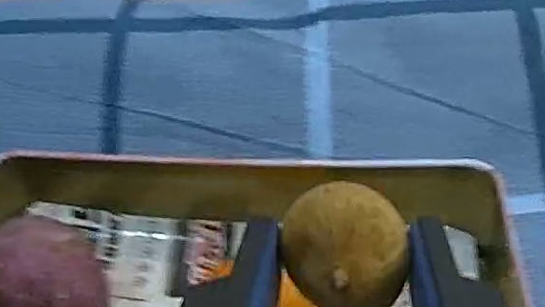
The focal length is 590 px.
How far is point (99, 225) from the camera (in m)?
0.23
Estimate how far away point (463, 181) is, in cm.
20.4
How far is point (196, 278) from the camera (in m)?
0.21
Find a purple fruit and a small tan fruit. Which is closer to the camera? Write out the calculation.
Purple fruit: pixel (45, 299), depth ≈ 15.6 cm
Small tan fruit: pixel (343, 234), depth ≈ 11.1 cm
Compare the depths: 11.1 < 15.6
Closer: small tan fruit
